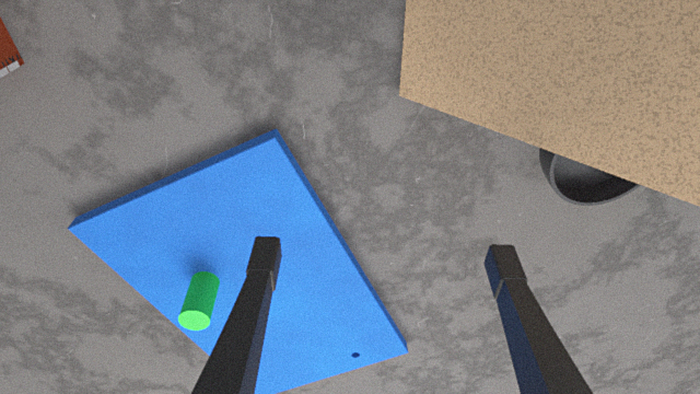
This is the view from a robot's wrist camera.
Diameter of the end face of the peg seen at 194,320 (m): 0.017
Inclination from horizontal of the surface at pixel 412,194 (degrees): 0
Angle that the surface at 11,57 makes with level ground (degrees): 90
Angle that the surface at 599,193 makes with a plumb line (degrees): 3
